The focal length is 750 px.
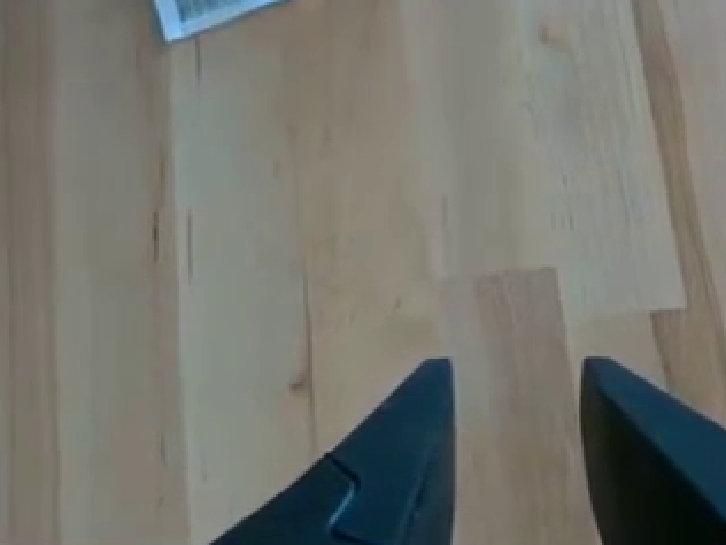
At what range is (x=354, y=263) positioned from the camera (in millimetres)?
269

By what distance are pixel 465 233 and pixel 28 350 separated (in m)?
0.16

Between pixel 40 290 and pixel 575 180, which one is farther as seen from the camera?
pixel 40 290

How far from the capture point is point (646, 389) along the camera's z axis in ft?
0.30

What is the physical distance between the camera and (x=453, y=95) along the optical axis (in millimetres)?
276

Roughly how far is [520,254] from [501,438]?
0.210 feet

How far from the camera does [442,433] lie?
0.08 metres

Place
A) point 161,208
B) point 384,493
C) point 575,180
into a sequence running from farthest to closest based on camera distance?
point 161,208
point 575,180
point 384,493

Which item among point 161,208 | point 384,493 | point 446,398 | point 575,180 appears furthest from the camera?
point 161,208

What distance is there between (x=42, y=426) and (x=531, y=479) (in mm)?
169

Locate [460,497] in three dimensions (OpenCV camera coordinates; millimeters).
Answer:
(33, 75, 248)

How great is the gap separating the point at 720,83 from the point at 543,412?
0.14 m

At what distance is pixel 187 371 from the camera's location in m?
0.27

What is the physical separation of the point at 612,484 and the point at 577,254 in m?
0.18

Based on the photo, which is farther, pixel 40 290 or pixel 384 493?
pixel 40 290

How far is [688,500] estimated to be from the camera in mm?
67

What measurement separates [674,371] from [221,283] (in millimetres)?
161

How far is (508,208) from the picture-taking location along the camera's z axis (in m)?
0.27

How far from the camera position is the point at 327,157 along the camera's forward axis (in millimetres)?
279

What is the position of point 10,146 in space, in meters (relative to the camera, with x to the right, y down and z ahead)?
(-0.130, -0.047, 0.298)

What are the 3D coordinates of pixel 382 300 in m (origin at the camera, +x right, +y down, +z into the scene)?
(0.008, 0.010, 0.265)

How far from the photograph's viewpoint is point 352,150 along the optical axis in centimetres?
27.8
